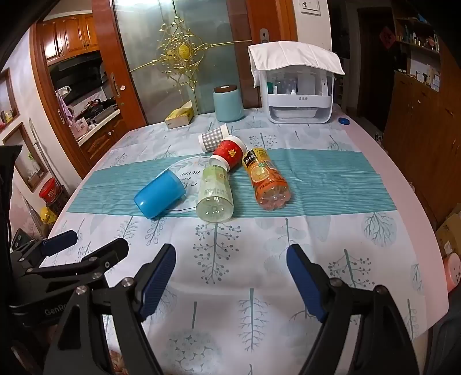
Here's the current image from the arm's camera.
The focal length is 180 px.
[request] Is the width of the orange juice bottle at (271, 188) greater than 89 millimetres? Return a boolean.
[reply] False
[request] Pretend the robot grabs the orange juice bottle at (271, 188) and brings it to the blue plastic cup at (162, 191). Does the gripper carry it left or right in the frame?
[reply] Left.
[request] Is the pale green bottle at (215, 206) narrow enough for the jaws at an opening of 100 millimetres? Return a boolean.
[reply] True
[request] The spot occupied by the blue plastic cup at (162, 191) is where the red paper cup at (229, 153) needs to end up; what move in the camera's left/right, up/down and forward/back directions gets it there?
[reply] 135 millimetres to the left, 89 millimetres down, 51 millimetres back.
